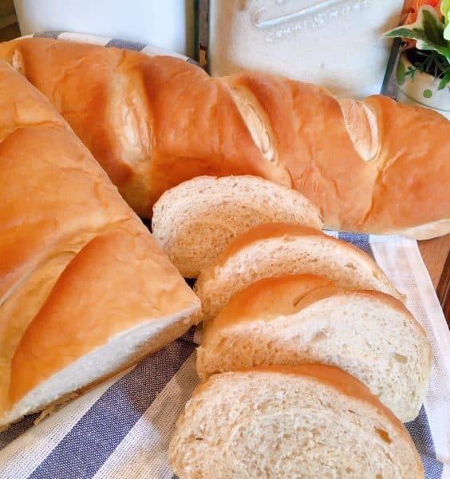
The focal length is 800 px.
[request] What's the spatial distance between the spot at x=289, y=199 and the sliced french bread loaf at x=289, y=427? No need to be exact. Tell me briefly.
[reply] Approximately 14 cm.
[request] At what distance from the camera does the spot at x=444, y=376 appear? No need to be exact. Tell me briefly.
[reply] 43 cm or so.
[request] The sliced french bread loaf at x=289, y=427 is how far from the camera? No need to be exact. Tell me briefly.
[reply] It's 37 cm away.
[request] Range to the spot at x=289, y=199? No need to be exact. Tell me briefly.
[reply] Roughly 45 cm.
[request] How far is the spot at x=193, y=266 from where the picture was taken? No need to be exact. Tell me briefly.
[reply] 47 cm from the camera.
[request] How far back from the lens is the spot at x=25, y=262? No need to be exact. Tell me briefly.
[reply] 37 cm, roughly.
